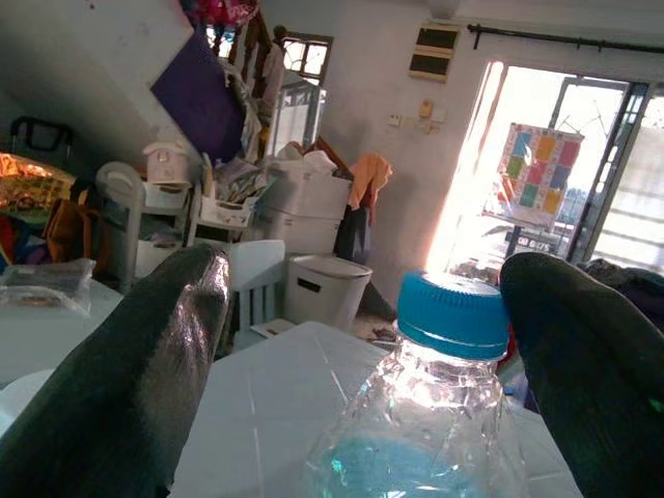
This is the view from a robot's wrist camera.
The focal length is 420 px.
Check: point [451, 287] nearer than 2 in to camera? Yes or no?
No.
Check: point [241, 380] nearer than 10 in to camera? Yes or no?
No.
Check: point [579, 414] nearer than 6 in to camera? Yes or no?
Yes.
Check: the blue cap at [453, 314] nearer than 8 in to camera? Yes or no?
Yes.
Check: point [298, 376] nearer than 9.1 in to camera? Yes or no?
No.
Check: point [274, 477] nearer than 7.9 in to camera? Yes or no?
No.
